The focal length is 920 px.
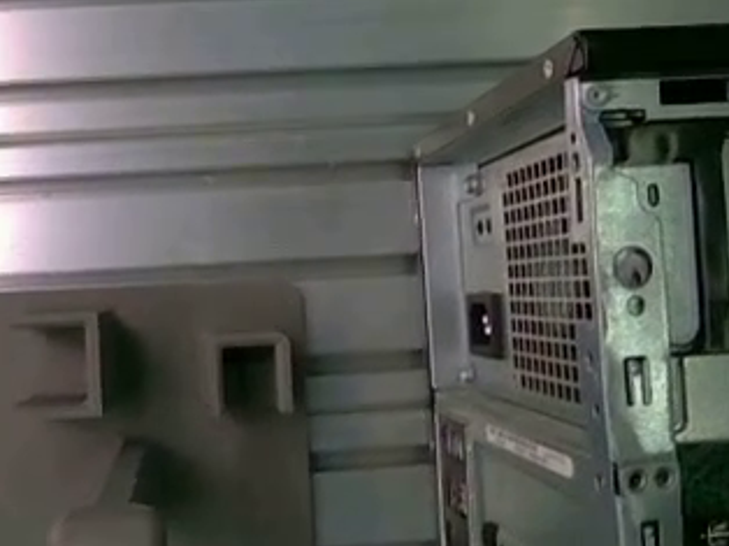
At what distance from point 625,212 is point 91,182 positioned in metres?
0.226

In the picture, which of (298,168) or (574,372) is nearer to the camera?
(574,372)

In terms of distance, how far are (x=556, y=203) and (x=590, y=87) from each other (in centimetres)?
6.2

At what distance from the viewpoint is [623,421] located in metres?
0.223

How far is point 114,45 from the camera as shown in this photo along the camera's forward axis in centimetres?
37.1

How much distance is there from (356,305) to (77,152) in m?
0.132

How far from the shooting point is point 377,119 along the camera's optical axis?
391 millimetres

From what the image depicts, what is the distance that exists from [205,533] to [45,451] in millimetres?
72

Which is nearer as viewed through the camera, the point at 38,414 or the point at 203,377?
the point at 38,414

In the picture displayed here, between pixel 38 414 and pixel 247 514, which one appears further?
pixel 247 514

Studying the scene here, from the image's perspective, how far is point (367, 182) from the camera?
389 millimetres

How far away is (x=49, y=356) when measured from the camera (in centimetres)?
35.6

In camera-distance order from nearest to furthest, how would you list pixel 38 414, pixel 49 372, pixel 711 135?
pixel 711 135 → pixel 38 414 → pixel 49 372

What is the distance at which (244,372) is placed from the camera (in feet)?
1.183

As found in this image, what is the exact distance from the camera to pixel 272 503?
0.373 metres

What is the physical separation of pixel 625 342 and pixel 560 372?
0.067m

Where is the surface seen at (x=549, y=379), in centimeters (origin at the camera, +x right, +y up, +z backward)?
(5.6, -3.3, -29.5)

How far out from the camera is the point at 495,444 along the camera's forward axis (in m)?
0.305

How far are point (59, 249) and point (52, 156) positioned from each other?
3.9 cm

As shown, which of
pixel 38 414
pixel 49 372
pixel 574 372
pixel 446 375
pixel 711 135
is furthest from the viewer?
pixel 446 375

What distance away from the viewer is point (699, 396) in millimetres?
241

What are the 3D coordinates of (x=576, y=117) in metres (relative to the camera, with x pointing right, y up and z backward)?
(0.050, 0.037, -0.229)

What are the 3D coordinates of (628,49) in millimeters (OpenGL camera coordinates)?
(61, 53, -226)
